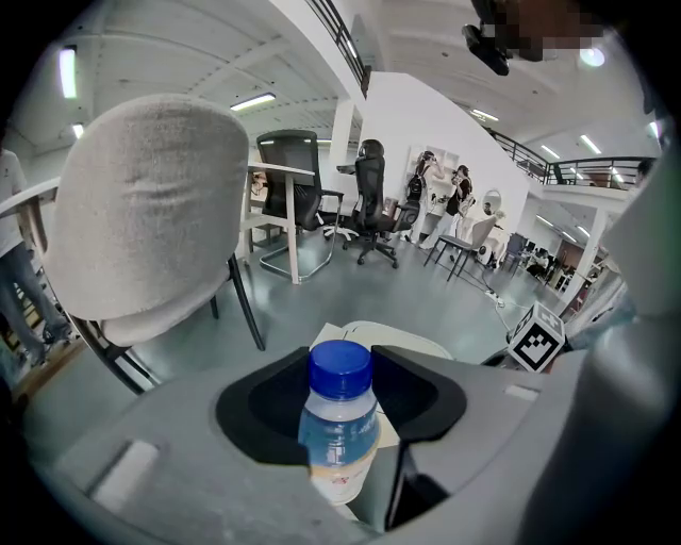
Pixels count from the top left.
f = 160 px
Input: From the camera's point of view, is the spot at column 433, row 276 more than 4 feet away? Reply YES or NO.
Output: YES
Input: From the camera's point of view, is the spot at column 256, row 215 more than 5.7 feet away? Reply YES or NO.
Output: NO
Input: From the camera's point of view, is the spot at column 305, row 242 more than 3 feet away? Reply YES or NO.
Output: YES
